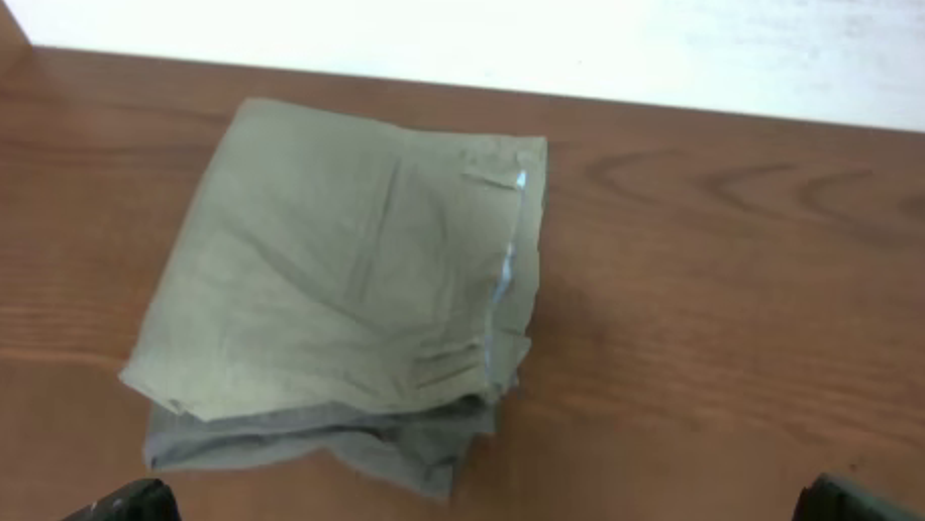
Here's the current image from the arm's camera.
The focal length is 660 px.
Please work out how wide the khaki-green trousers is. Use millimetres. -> about 271 mm
